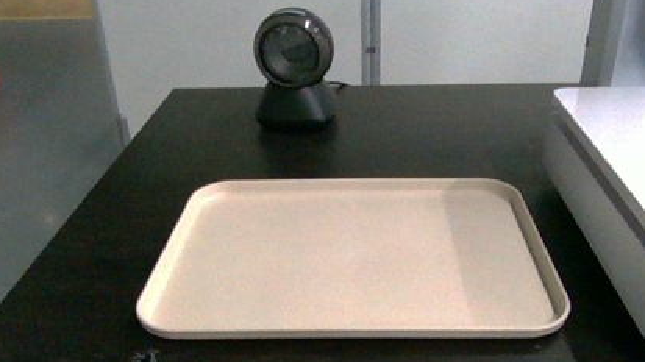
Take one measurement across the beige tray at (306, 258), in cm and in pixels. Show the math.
True span ≈ 30.2 cm
Endpoints: (159, 259), (548, 257)
Span in pixels = √((548 - 159)² + (259 - 257)²) = 389 px
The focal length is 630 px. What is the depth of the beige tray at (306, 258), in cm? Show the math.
Distance = focal length · true span / span in pixels = 630 · 30.2 / 389 = 48.9 cm
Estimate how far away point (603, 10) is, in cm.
66.9
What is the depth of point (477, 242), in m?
0.52
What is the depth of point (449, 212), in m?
0.56
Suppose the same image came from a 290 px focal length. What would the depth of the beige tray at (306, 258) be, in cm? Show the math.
Distance = focal length · true span / span in pixels = 290 · 30.2 / 389 = 22.5 cm
